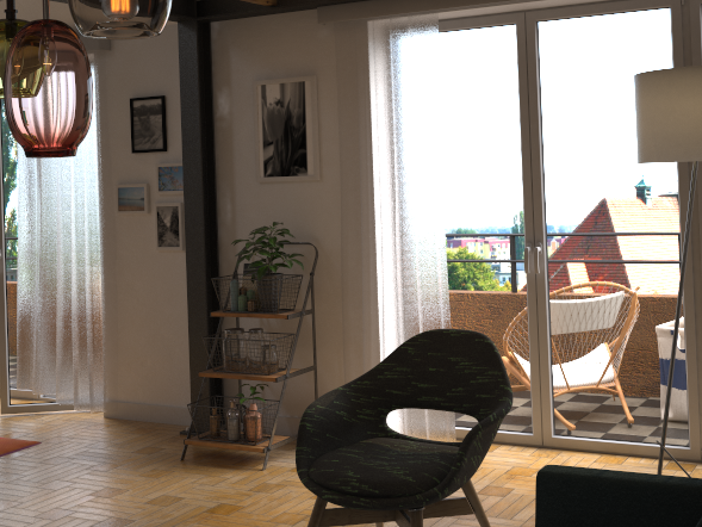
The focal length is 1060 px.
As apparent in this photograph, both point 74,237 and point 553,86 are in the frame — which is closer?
point 553,86

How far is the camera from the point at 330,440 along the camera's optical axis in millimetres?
3917

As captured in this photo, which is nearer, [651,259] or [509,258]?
[651,259]

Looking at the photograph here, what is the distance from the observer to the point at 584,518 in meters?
2.95

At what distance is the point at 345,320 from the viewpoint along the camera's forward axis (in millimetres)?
5699

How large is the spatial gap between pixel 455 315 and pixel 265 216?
1.21 meters

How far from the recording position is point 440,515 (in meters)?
3.80

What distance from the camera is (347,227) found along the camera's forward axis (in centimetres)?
566

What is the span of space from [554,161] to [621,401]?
4.05 feet

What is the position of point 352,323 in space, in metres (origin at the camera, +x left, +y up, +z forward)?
(-0.01, -0.32, 5.70)

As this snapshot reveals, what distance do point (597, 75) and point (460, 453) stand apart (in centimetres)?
247

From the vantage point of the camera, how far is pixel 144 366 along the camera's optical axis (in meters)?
6.52

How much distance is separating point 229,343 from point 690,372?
2.34 m

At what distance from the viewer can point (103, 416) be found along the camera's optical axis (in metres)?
6.72

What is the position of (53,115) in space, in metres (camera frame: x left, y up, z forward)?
(0.49, 0.24, 1.72)

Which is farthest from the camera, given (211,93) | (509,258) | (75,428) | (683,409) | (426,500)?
(75,428)

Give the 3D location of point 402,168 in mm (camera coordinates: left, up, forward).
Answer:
(-266, 491, 5451)

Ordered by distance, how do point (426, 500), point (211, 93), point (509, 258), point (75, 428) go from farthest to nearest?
point (75, 428) → point (211, 93) → point (509, 258) → point (426, 500)

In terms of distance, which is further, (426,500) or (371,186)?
(371,186)

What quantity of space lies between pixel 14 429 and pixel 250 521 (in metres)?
2.46

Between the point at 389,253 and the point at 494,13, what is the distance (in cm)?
137

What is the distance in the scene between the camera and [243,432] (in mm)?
5591

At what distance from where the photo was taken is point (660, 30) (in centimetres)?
502
